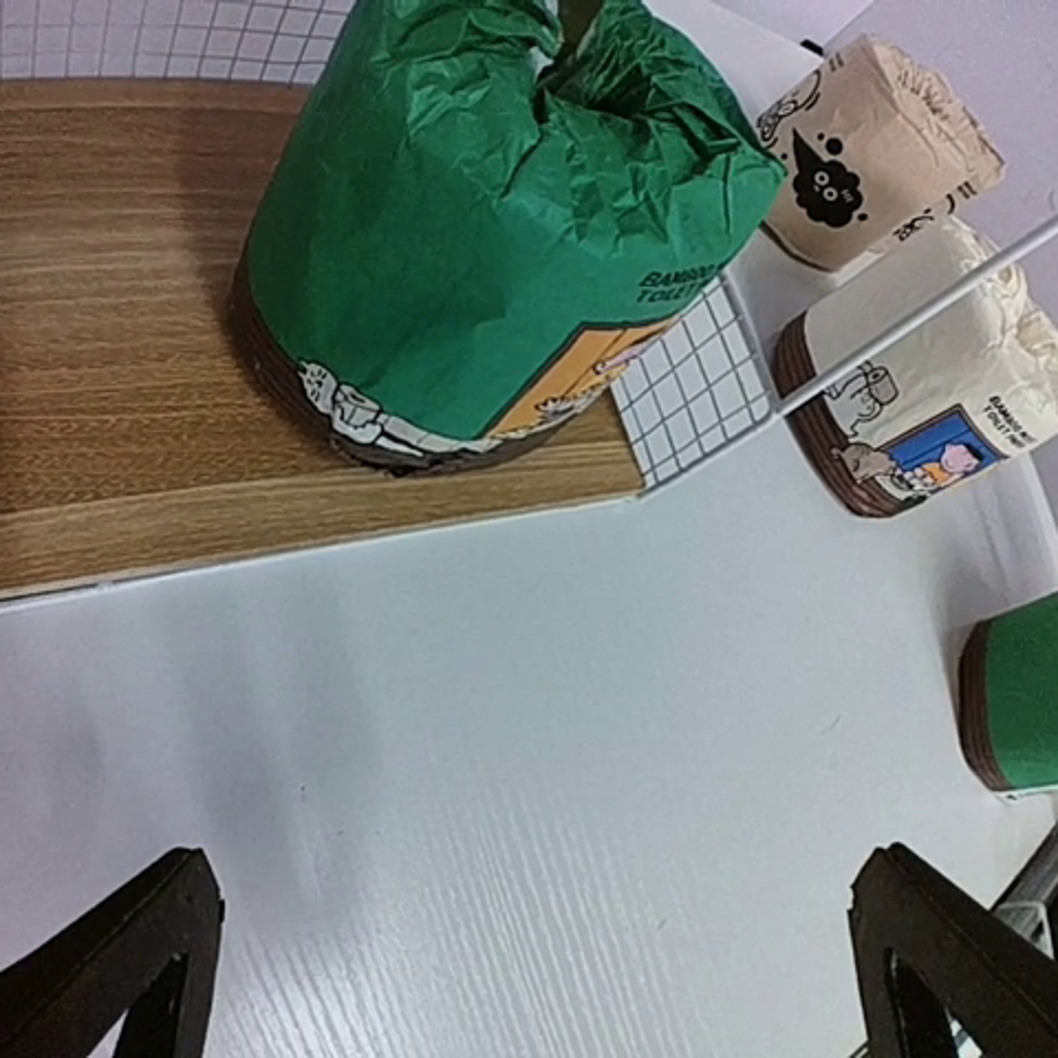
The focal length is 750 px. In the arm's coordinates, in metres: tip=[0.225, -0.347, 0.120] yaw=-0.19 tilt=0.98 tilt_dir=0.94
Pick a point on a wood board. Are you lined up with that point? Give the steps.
Wood board: at (62, 424)
Where the gripper would land, going straight down: (306, 856)
Error right in the picture ≈ -0.086 m
Error up in the picture ≈ 0.106 m
Picture right, in the arm's axes = (cos(yaw), sin(yaw)) = (cos(-0.19), sin(-0.19)) = (0.982, -0.189)
Picture up, in the arm's axes = (-sin(yaw), cos(yaw)) = (0.189, 0.982)
Move = error right · picture right + error up · picture up = -0.086 · (0.982, -0.189) + 0.106 · (0.189, 0.982) = (-0.064, 0.120) m
New position = tip + move = (0.225, -0.347) + (-0.064, 0.120) = (0.161, -0.227) m
Length of the move = √((-0.064)² + 0.120²) = 0.136 m
Lined up (within 0.02 m)? 0.136 ≥ 0.02, so no
